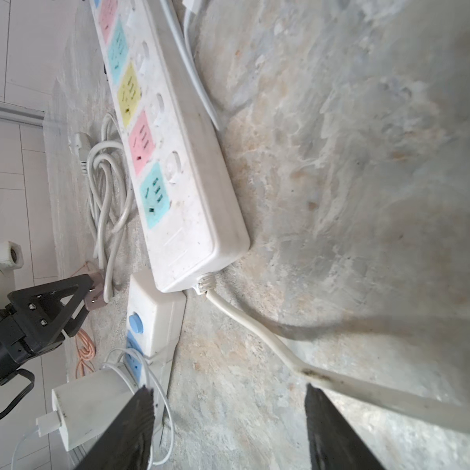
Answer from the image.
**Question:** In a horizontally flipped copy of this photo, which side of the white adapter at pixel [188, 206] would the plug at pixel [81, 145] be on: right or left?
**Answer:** Right.

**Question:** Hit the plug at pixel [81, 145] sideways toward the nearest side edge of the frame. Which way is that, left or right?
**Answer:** Left.

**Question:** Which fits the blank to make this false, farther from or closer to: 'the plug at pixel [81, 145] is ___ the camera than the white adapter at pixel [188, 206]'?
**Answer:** Closer to.

